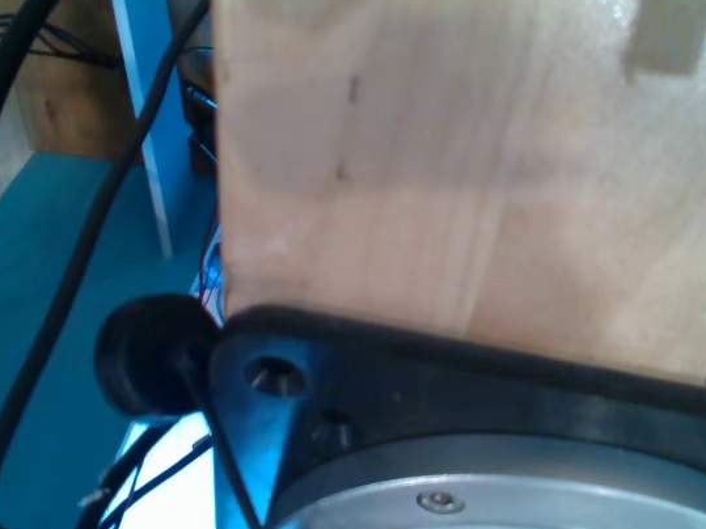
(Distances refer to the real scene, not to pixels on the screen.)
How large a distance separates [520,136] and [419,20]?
0.02 meters

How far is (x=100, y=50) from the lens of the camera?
1.29 m

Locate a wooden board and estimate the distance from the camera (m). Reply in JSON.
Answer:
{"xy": [477, 138], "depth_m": 0.108}

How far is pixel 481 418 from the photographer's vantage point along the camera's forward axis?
0.460 feet

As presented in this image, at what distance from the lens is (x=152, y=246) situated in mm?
1288

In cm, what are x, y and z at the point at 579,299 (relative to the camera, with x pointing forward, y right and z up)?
(12.5, 3.5, -0.5)

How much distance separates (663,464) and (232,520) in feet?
0.29

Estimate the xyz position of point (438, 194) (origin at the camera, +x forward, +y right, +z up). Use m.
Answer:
(0.116, 0.012, 0.010)

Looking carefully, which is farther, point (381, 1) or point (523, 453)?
point (523, 453)

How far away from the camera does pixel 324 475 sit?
15.0 centimetres

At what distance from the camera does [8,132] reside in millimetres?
1436

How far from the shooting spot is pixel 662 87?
0.323 feet

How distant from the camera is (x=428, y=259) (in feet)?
0.41

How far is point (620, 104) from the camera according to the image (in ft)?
0.33

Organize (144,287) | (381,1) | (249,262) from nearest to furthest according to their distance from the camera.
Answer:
(381,1) < (249,262) < (144,287)

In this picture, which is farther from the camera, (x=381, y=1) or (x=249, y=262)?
(x=249, y=262)

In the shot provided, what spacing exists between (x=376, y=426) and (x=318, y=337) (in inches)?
0.91

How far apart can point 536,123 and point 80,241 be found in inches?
49.94
